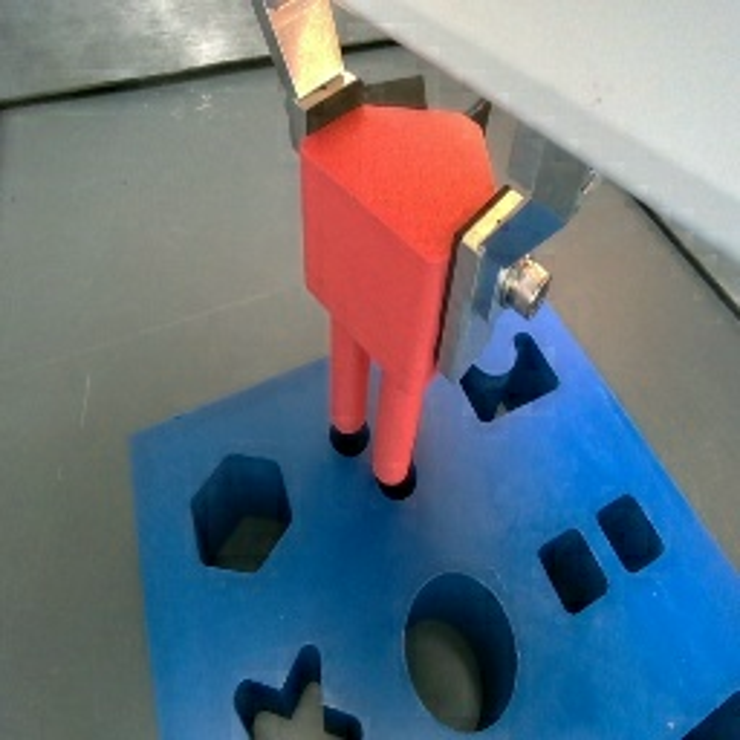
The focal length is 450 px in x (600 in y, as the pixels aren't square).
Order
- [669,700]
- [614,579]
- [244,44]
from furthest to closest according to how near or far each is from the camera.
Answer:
[244,44], [614,579], [669,700]

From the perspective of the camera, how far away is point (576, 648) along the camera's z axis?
0.174 m

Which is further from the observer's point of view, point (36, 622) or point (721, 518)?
point (721, 518)

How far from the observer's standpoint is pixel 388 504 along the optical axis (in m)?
0.198

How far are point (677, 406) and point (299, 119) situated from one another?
29.0 cm

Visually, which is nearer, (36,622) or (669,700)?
(669,700)

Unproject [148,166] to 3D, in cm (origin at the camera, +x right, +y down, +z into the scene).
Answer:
(-18.3, -13.4, 38.7)

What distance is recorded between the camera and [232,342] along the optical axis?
0.300 m

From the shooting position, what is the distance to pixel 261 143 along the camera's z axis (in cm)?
41.2

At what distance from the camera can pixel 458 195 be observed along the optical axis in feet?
0.414

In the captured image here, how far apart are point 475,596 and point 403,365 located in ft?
0.321

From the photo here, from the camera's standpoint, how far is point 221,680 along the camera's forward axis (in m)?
0.162

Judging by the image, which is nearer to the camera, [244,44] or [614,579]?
[614,579]

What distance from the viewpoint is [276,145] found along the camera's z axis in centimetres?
41.0

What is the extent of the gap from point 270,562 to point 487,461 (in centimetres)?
10.3

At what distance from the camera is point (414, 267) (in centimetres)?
11.9

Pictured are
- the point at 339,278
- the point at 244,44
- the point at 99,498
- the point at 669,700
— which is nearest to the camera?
the point at 339,278

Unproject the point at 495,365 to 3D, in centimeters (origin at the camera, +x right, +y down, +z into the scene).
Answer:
(7.1, -0.3, 23.8)

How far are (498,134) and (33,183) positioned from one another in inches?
16.27

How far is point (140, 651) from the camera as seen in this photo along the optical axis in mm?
209

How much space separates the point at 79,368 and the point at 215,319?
86 millimetres

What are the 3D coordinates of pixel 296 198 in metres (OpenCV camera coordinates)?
(-0.054, -0.109, 0.376)

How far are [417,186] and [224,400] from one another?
132 mm
